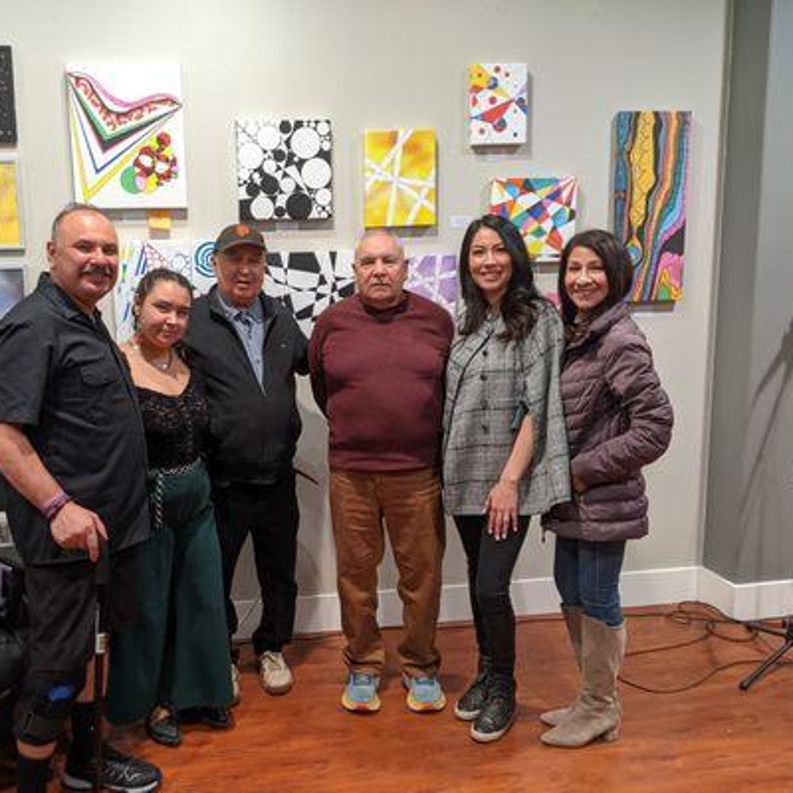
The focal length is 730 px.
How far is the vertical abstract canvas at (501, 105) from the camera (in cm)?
279.3
